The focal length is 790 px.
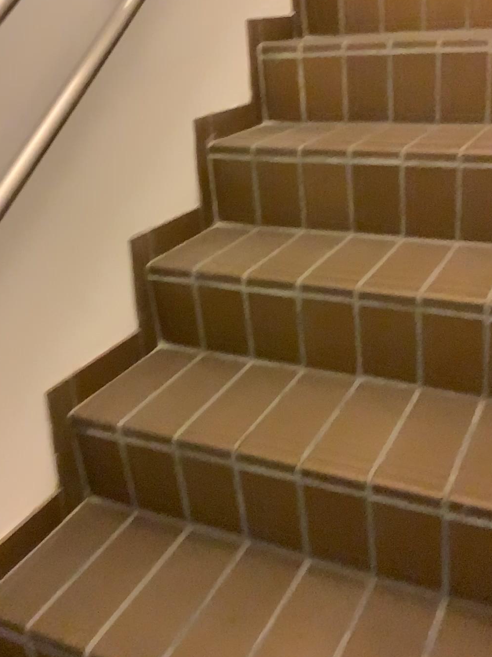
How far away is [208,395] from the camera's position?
140 cm

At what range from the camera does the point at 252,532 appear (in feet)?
4.22

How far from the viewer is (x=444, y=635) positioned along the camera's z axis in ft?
3.63

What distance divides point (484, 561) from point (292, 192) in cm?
83

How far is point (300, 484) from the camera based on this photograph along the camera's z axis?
119 cm

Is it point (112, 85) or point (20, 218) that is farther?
point (112, 85)

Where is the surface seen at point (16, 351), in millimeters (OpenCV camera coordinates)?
(-358, 35, 1235)

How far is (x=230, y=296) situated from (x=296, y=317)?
134mm

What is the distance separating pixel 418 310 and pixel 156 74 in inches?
26.4

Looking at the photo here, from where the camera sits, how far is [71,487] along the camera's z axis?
1411 mm

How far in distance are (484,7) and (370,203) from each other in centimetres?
65

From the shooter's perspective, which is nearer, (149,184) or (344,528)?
(344,528)

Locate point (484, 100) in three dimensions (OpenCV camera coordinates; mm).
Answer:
(504, -481, 1644)

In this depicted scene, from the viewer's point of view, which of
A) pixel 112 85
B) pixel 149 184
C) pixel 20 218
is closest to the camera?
pixel 20 218

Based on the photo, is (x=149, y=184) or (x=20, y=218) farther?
(x=149, y=184)

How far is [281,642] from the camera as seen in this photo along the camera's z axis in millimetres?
1114

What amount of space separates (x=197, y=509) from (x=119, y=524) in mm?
137

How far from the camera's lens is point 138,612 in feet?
3.89

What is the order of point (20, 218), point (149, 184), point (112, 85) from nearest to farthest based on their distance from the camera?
point (20, 218)
point (112, 85)
point (149, 184)

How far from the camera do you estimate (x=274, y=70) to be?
6.05 feet

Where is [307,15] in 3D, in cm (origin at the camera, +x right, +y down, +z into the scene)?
(16, -82, 203)

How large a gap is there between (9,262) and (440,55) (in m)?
1.05

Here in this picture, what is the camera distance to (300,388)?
1405 millimetres
